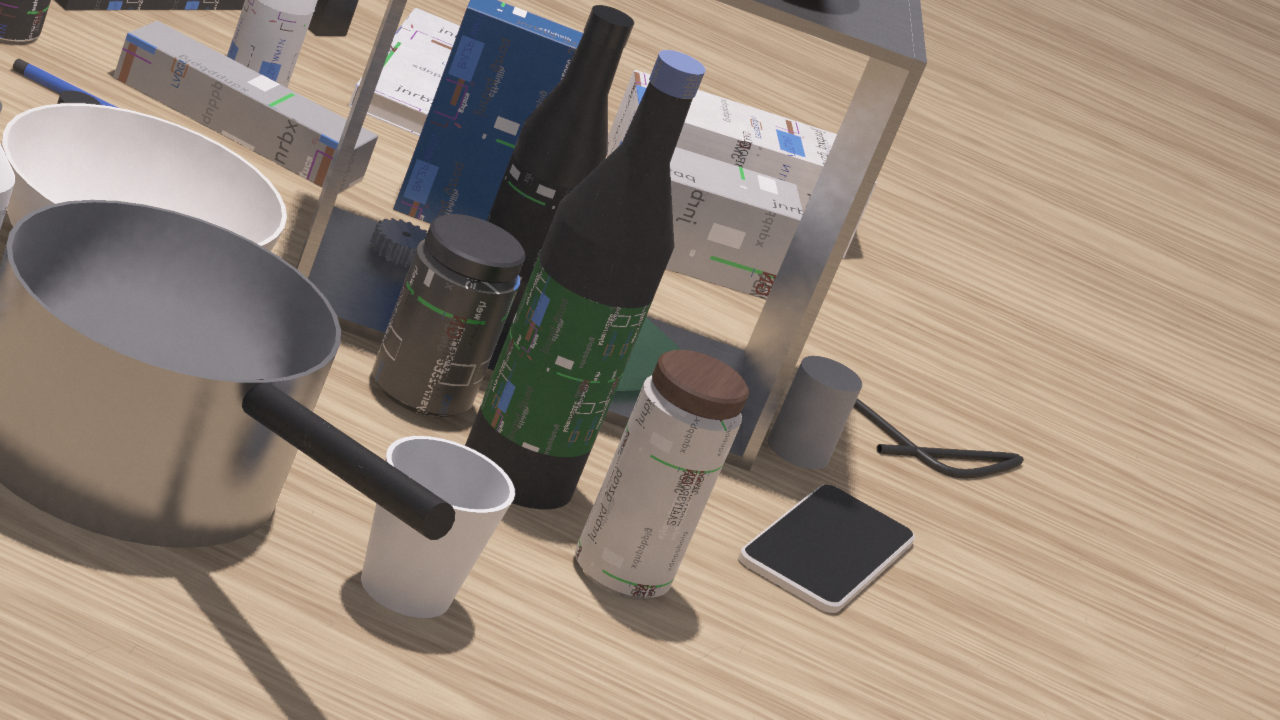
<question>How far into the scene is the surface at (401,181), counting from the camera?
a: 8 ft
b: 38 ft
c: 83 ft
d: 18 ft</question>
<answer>a: 8 ft</answer>
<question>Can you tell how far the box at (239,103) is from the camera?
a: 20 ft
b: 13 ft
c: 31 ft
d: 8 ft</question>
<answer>d: 8 ft</answer>
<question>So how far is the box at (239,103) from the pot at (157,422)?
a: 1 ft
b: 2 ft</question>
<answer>b: 2 ft</answer>
